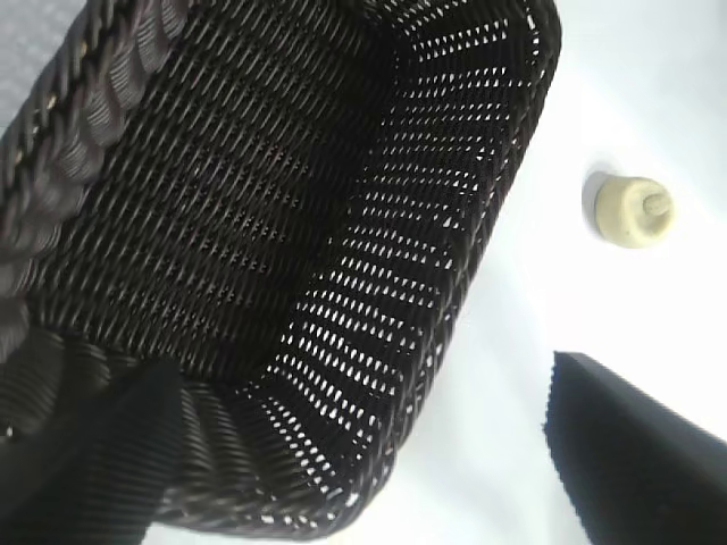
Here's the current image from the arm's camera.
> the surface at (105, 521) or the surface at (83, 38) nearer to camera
the surface at (105, 521)
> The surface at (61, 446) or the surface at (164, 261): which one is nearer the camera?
the surface at (61, 446)
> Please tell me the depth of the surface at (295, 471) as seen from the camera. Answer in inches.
10.5 inches
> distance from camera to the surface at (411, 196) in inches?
12.6 inches
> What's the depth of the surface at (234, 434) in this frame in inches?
11.1 inches
